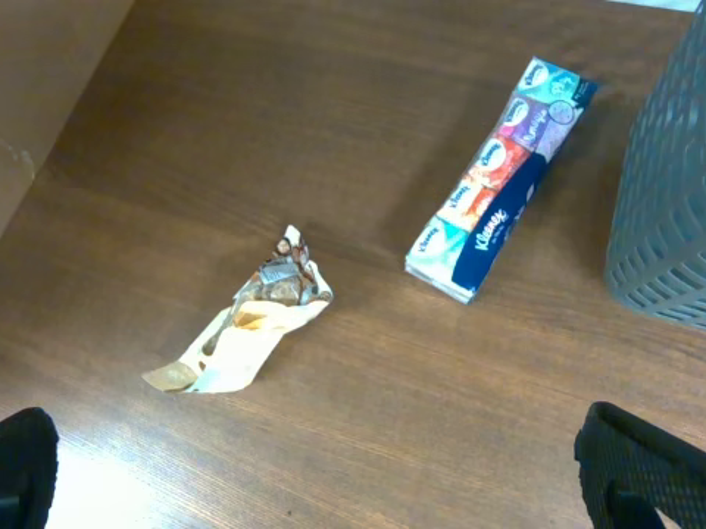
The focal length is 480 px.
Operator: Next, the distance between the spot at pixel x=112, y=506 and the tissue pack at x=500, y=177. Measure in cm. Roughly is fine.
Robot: roughly 51cm
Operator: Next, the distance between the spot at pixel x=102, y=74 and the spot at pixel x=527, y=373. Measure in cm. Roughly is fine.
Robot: roughly 66cm
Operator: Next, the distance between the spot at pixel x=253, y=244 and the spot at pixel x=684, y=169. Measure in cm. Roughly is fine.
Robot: roughly 41cm
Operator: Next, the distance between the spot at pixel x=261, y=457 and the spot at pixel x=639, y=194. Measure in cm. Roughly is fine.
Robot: roughly 42cm
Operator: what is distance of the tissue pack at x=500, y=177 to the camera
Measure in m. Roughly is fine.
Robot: roughly 0.47m
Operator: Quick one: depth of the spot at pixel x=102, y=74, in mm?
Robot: roughly 652mm
